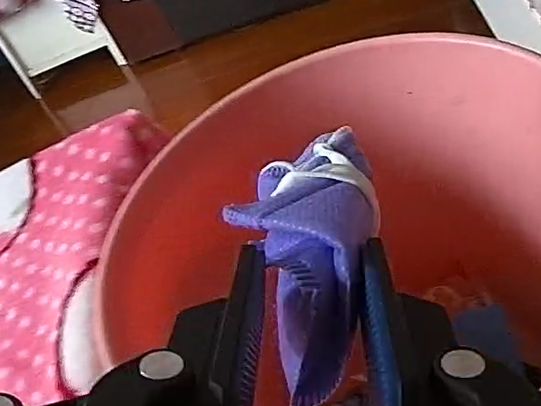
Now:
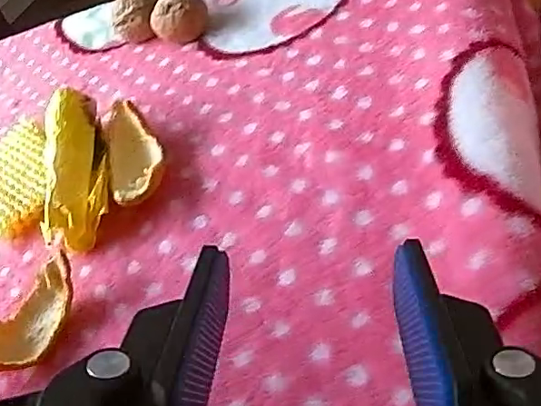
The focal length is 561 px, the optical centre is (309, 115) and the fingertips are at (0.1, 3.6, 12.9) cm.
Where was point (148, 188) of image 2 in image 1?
out of view
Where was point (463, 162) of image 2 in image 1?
[64, 376]
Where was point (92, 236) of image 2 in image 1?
out of view
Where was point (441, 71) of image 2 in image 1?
[65, 292]
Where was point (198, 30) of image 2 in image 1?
out of view
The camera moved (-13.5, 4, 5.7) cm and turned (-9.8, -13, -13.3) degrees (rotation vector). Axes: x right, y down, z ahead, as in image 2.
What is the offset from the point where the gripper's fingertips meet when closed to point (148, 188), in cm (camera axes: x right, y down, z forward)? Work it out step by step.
Match in image 1: out of view, so can't triangulate
Depth by eye ≈ 24.0 cm
Right of the camera ≈ -7.2 cm
Down from the camera ≈ 3.2 cm
From the fingertips = (right, down, depth) − fingertips = (-7.2, 3.2, 24.0) − (0.1, 3.6, 12.9) = (-7.3, -0.4, 11.1) cm
Between the fingers? no
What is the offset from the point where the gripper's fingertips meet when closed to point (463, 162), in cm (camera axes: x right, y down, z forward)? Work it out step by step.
Match in image 1: (64, 376)
Lens distortion: too large to triangulate
Depth by eye ≈ 20.0 cm
Right of the camera = (x − centre x) × depth / focal length = (463 − 309) × 20.0 / 561 = 5.5 cm
Down from the camera = (y − centre y) × depth / focal length = (162 − 115) × 20.0 / 561 = 1.7 cm
From the fingertips = (right, down, depth) − fingertips = (5.5, 1.7, 20.0) − (0.1, 3.6, 12.9) = (5.4, -1.9, 7.1) cm
Between the fingers? no
